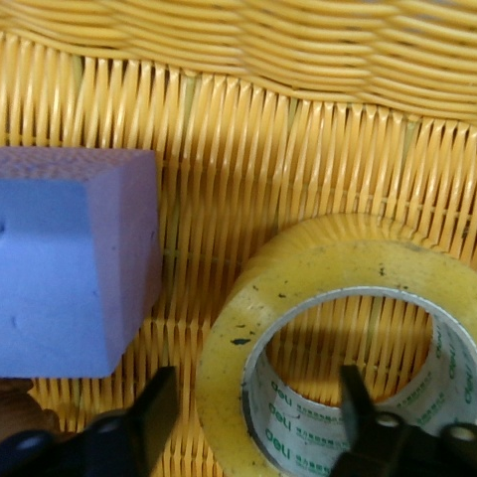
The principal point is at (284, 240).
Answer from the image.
- Please report the offset of the tape from the fingertips as a signed x, y, z triple in cm along the camera axes x right, y down, z forward.
= (0.3, 1.0, -2.4)
